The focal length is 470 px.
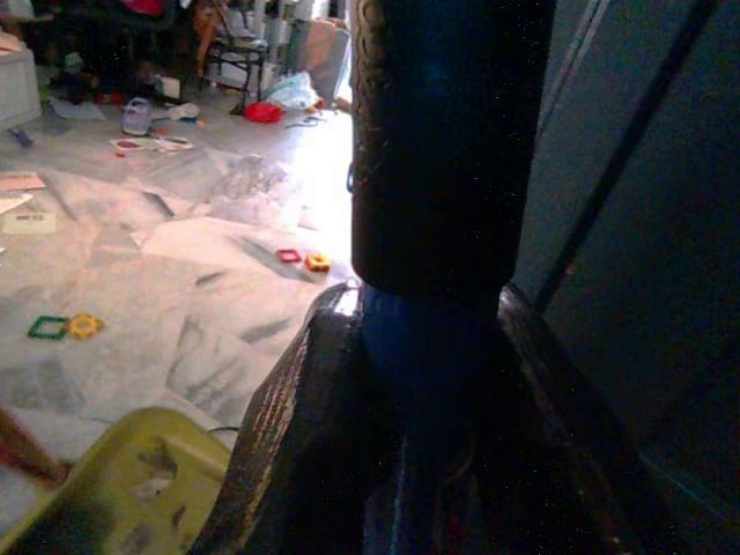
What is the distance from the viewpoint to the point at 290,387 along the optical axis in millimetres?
62

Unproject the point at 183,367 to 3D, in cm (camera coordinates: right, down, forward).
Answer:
(-44.2, 22.5, 111.8)

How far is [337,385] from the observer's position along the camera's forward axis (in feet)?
0.202

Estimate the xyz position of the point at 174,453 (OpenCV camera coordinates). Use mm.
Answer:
(-273, 254, 658)

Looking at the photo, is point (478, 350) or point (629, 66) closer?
point (478, 350)

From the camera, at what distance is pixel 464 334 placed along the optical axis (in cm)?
6.3

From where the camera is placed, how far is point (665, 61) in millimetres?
304

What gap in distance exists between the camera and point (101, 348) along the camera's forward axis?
43.63 inches

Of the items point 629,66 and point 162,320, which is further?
point 162,320

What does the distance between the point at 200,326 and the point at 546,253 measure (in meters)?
1.054

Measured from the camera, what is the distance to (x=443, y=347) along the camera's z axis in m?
0.063

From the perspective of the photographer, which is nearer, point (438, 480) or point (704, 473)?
point (438, 480)

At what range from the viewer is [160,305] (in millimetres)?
1272

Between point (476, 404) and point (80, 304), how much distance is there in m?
1.370

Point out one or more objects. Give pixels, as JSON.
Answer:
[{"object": "dustpan", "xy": [110, 487]}]

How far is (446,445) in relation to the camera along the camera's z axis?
72 mm

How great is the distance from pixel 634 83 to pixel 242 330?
112.1 centimetres

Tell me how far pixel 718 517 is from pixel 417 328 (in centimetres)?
41.8
